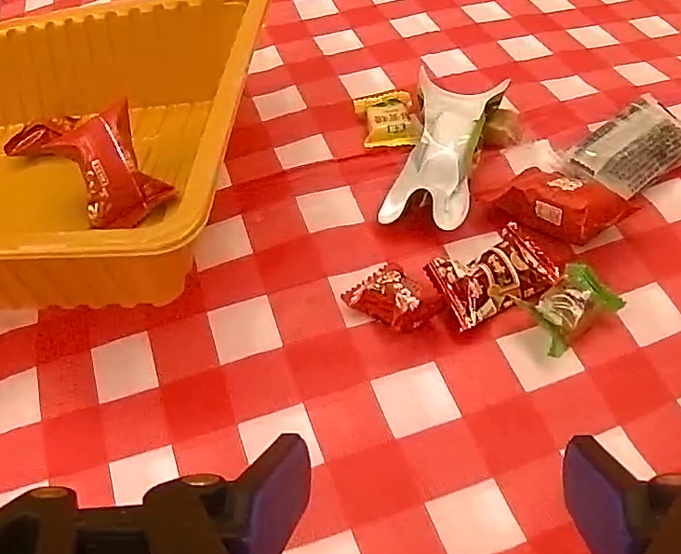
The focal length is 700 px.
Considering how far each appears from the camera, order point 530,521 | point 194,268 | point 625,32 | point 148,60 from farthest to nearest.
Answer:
point 625,32
point 148,60
point 194,268
point 530,521

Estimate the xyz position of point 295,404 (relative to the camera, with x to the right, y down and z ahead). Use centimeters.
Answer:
(-1.8, 4.9, 26.8)

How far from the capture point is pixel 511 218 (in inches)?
12.64

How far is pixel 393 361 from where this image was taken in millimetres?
276

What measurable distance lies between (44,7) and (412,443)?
0.509 metres

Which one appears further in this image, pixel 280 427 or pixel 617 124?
pixel 617 124

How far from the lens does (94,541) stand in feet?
0.289

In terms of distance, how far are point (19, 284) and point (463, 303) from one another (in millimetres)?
192

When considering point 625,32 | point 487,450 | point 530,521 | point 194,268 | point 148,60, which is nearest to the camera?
point 530,521

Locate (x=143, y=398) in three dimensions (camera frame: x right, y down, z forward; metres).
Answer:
(-0.082, 0.049, 0.275)

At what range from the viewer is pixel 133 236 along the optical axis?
238 mm

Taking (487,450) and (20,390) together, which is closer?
(487,450)

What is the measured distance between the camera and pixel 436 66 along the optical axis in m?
0.415

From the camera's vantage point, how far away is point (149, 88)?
15.89 inches

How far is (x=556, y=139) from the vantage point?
35.3 cm

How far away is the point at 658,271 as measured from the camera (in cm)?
29.3

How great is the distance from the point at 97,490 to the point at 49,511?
176 millimetres

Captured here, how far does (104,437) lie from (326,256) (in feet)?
0.415

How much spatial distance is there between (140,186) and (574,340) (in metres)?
0.216

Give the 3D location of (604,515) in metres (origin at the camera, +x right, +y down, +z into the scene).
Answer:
(0.042, 0.039, 0.102)

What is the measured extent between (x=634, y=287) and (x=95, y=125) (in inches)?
10.63

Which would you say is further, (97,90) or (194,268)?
(97,90)

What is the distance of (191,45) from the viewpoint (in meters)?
0.387
